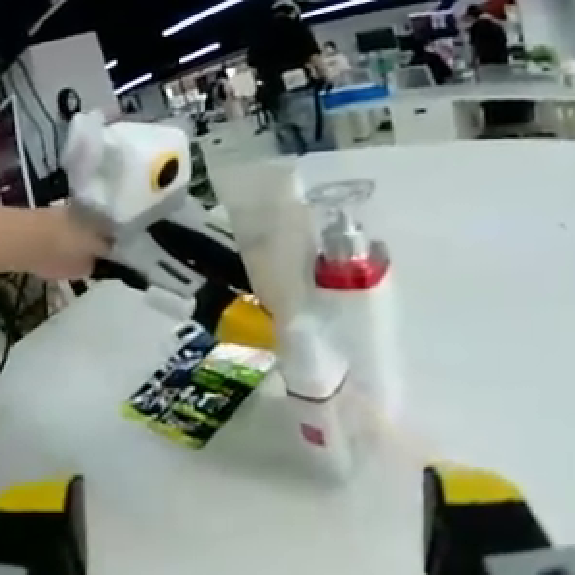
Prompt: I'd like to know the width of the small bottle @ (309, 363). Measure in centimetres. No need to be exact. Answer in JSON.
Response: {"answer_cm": 3}

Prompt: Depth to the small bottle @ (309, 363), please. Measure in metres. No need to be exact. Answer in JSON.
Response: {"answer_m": 0.19}

